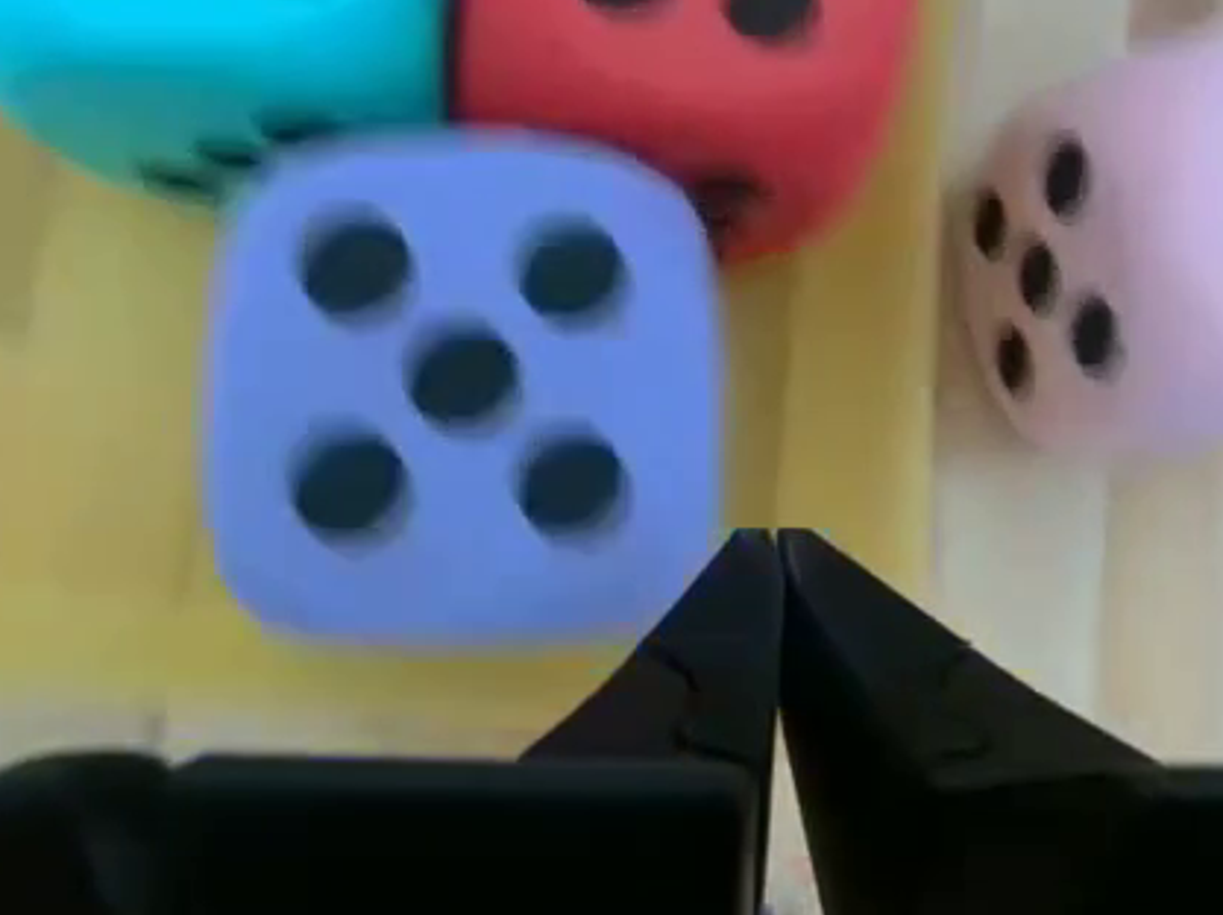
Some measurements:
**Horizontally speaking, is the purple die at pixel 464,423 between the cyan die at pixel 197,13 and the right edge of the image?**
yes

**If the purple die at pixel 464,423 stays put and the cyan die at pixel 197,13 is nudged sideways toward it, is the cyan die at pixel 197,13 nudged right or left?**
right

